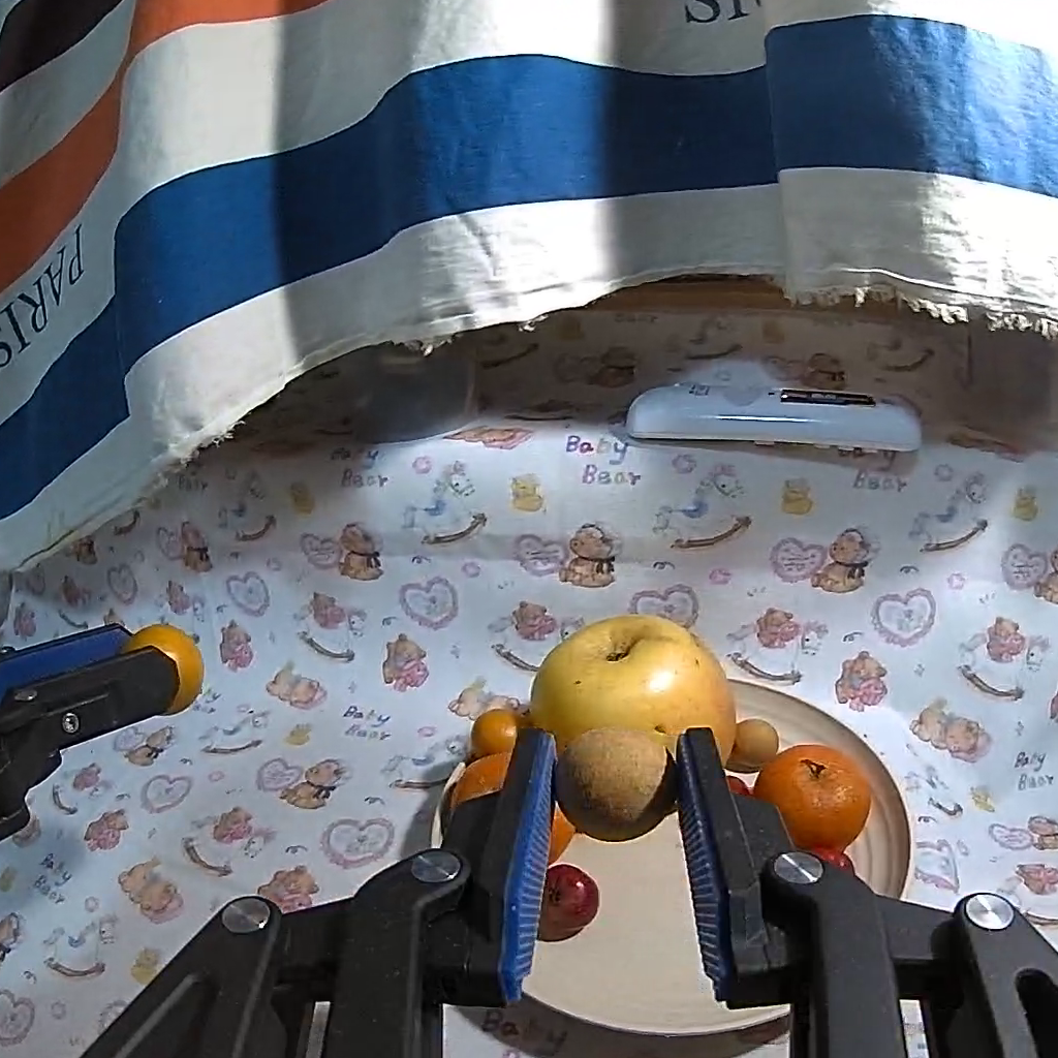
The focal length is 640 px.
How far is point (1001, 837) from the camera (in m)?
0.27
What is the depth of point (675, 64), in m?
0.24
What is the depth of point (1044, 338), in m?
0.25
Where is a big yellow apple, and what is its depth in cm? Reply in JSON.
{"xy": [628, 671], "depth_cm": 24.6}
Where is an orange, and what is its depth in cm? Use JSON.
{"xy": [818, 791], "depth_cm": 23.1}
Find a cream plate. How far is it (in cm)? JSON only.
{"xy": [628, 973], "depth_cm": 19.8}
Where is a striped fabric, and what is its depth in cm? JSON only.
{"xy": [176, 149], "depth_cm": 16.3}
